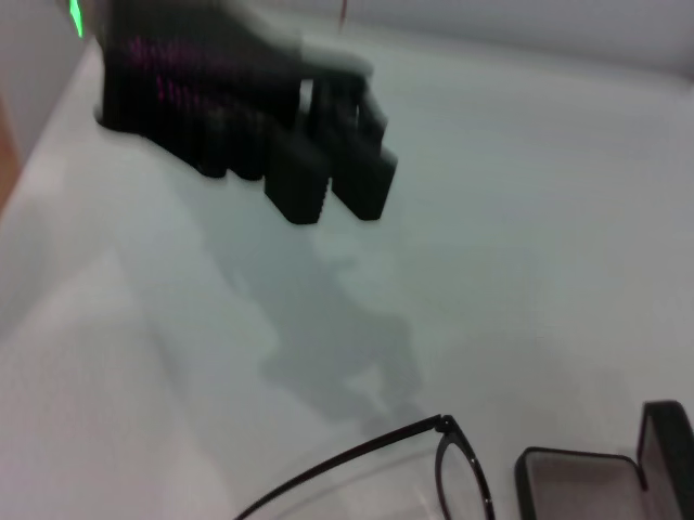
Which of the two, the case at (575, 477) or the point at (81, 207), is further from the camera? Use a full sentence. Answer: Between the case at (575, 477) and the point at (81, 207), the more distant from the lens is the point at (81, 207).
